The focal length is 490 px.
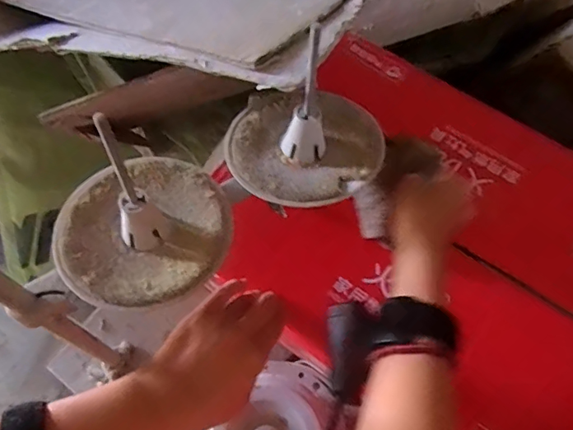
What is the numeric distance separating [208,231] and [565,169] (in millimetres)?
381

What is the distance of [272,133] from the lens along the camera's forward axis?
15.56 inches

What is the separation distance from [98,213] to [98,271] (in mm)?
46

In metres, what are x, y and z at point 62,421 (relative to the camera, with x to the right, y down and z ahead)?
(-0.136, 0.125, 0.296)

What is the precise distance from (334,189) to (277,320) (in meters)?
0.11

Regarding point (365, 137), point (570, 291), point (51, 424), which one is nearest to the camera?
point (51, 424)

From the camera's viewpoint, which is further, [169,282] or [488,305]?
[488,305]

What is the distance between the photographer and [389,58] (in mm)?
541

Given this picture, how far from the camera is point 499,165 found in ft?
1.59

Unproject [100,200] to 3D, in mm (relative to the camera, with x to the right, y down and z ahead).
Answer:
(-136, -11, 358)

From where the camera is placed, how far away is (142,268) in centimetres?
33.3

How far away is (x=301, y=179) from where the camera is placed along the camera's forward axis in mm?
364

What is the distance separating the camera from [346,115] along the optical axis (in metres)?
0.41

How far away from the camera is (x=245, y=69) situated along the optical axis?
1.147 ft

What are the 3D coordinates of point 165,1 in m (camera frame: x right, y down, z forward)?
(-0.112, -0.198, 0.455)

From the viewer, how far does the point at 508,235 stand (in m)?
0.52

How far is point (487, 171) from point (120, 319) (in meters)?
0.42

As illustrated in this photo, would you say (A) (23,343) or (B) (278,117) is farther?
(A) (23,343)

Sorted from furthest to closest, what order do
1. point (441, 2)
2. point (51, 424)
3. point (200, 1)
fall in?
point (441, 2) → point (200, 1) → point (51, 424)

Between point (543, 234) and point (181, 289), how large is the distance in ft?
1.26

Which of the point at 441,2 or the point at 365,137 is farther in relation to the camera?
the point at 441,2

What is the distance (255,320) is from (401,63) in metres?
0.34

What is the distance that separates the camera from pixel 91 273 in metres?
0.33
